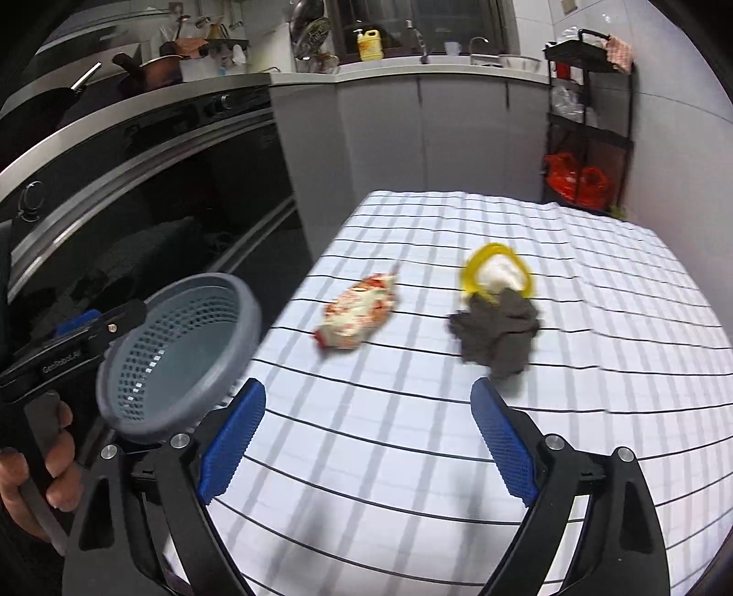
closer to viewer the spot at column 553, row 375 vs the spot at column 517, row 184 = the spot at column 553, row 375
shallower of the spot at column 596, row 409 and the spot at column 361, row 223 = the spot at column 596, row 409
the spot at column 571, row 121 distance from lens = 0.532 m
the spot at column 330, row 491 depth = 0.173 m
range to the spot at column 272, row 445 = 0.203 m
direct distance the spot at column 330, row 491–the spot at column 361, row 223 = 0.409 m
